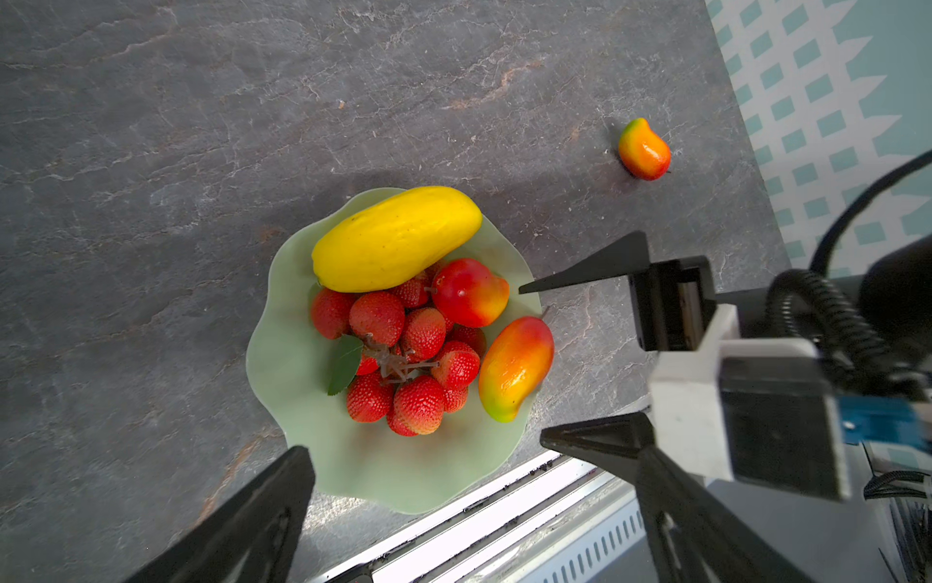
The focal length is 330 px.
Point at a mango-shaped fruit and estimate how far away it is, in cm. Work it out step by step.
Position in the image: (396, 237)
Edges: (318, 278), (472, 201)
Size in pixels = √((472 − 318)² + (278 − 201)²) = 172 px
Physical size ≈ 11.9 cm
Distance = focal length × physical size / size in pixels = 330 × 11.9 / 172 = 22.8 cm
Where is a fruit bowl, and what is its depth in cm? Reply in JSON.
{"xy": [409, 474], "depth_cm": 24.5}
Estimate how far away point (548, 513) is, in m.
0.337
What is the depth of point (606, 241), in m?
0.427
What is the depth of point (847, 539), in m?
0.509
